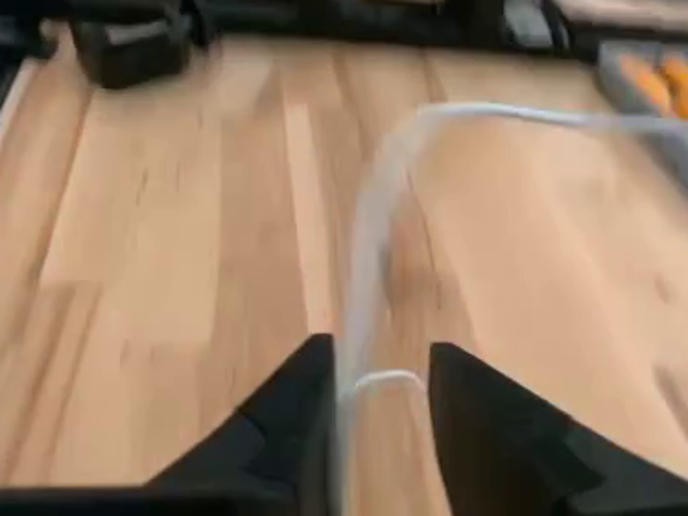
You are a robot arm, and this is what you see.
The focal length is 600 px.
(1) Camera distance of the surface at (211, 293) (cm)? Reply in plain English.
Solution: Estimated at 30.0 centimeters.
(2) which one is more distant the surface at (639, 32) or the surface at (425, 65)
Reply in plain English.
Solution: Probably the surface at (639, 32).
(3) How much is the distance from the surface at (425, 65) to the surface at (211, 293) (cm)? Reply in plain English.
Solution: Around 30.2 centimeters.
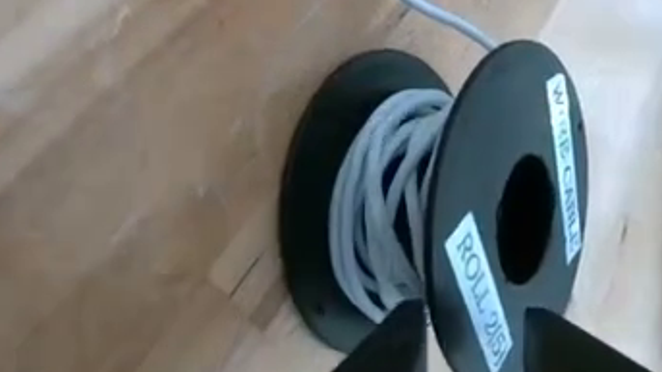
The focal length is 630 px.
(4) Camera distance of the surface at (332, 10) (cm)? Reply in plain English.
Solution: Estimated at 12.0 centimeters.
(5) which one is more distant the surface at (329, 26) or the surface at (155, 284)
Reply in plain English.
Solution: Probably the surface at (329, 26).
(6) How much is the distance from the surface at (332, 10) to the surface at (275, 0) (cm)? Reply in plain English.
Solution: Around 1.4 centimeters.
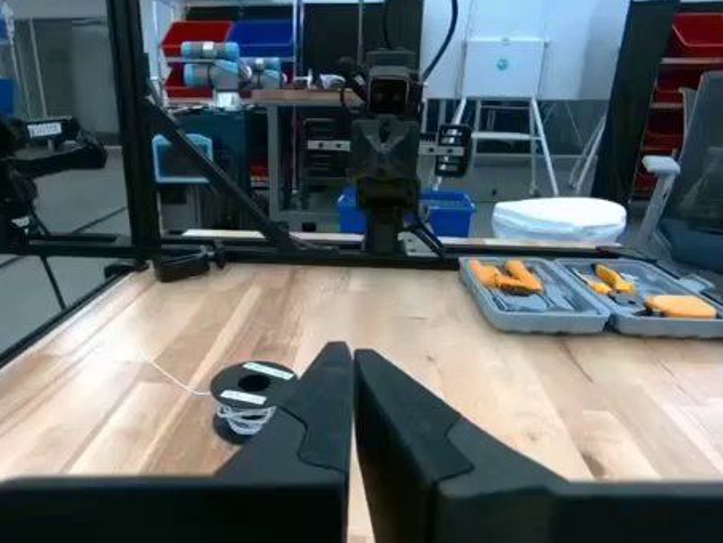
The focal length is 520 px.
(7) Camera distance of the surface at (426, 262) (cm)? Reply in plain English.
Solution: Estimated at 75.2 centimeters.
(8) which one is more distant the surface at (632, 160) or the surface at (584, 229)
Reply in plain English.
Solution: Probably the surface at (632, 160).
(9) How much is the distance from the surface at (205, 112) to the surface at (471, 55) (cm)? Reply in plain English.
Solution: Around 295.3 centimeters.
